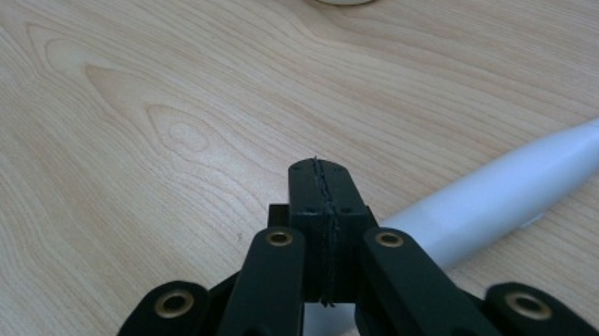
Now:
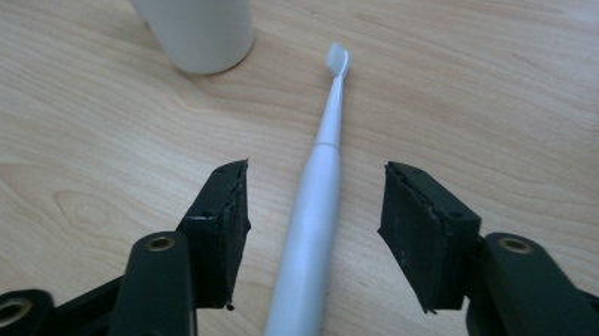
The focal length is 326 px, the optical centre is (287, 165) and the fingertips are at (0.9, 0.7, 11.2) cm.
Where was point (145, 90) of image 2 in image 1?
[263, 13]
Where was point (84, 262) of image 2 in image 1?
[173, 187]
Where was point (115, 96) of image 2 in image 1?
[228, 15]
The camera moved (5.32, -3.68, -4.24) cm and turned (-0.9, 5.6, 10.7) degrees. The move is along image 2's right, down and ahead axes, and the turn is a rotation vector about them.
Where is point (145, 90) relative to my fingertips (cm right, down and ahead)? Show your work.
Same point in image 1: (263, 13)
Lens distortion: small
Without the rotation = (263, 13) rotated by (0.9, -5.6, -10.7) degrees = (201, 14)
Parallax in y = 14 - 90 = -76 px
Pixels from centre = 14 - 165 = -151 px
Depth = (focal length * move down - pixels from centre * move ahead) / parallax = (326 * (-3.68) - (-151) * (-4.24)) / (-76) = (-1199.68 - 640.24) / (-76) = -1839.92 / (-76) = 24.2 cm
Right of the camera = (x - centre x) * depth / focal length = (145 - 287) * 24.2 / 326 = -10.5 cm
Down from the camera = (y - centre y) * depth / focal length = (90 - 165) * 24.2 / 326 = -5.6 cm
Offset = (right, down, depth) - fingertips = (-10.5, -5.6, 24.2) - (0.9, 0.7, 11.2) = (-11.4, -6.3, 13.0) cm
Is that point where the fingertips would close? no
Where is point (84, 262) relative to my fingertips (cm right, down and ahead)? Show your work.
Same point in image 1: (173, 187)
Lens distortion: small
Without the rotation = (173, 187) rotated by (0.9, -5.6, -10.7) degrees = (142, 207)
Parallax in x = 142 - 84 = 58 px
Pixels from centre = 142 - 287 = -145 px
Depth = (focal length * move right - pixels from centre * move ahead) / parallax = (326 * 5.32 - (-145) * (-4.24)) / 58 = (1734.32 - 614.8) / 58 = 1119.52 / 58 = 19.3 cm
Right of the camera ~ -12.2 cm
Down from the camera ~ 5.8 cm
Offset = (right, down, depth) - fingertips = (-12.2, 5.8, 19.3) - (0.9, 0.7, 11.2) = (-13.1, 5.1, 8.1) cm
Is that point where the fingertips would close? no
